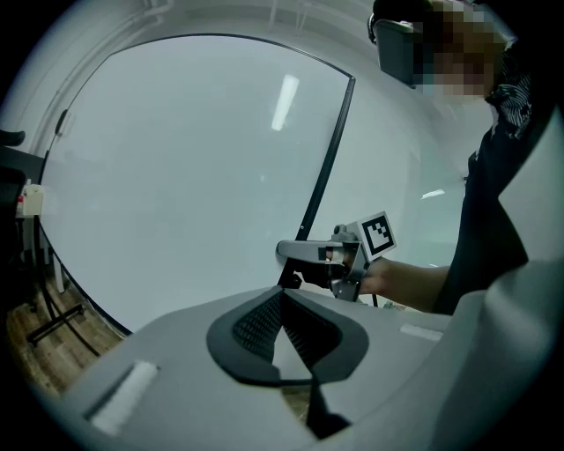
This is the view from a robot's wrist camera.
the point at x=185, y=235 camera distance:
0.197 metres.
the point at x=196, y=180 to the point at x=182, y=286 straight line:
0.193 metres.
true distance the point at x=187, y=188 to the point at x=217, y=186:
0.054 metres.
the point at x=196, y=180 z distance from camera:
0.199 metres.
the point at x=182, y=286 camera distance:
0.196 metres.
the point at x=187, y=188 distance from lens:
0.195 metres.
